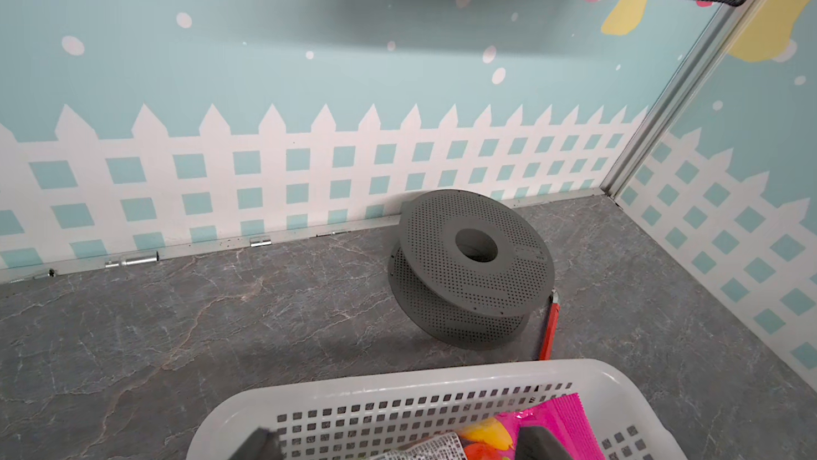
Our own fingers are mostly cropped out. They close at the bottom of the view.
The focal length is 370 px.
Query: quick check: the basket at (348, 418) left or right of the tool tip
1: left
2: right
Result: 1
Query: how far forward must the claw go to be level with the basket at (348, 418)
1: 8.9 centimetres
2: 12.8 centimetres
3: 6.2 centimetres
Result: 2
